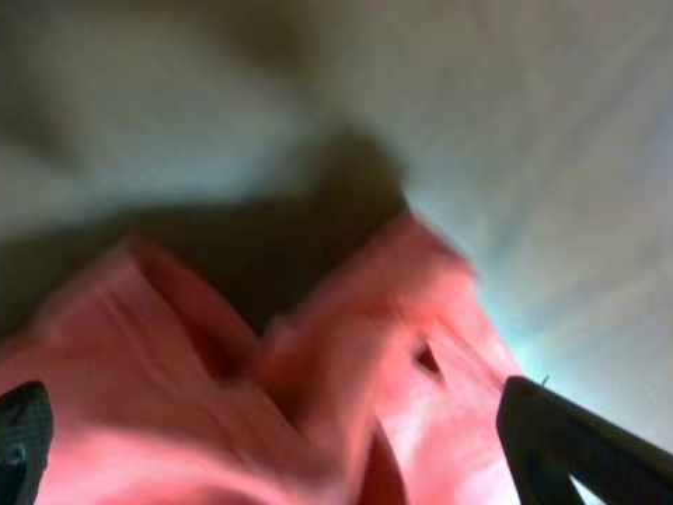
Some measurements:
(1) Do we move right or left to line up with the red cloth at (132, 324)? Tell me briefly.
Solution: That's left.
(2) Quick check: fingertips to the red cloth, along the approach axis, how far? Tell me briefly.
Solution: Around 1.9in forward.
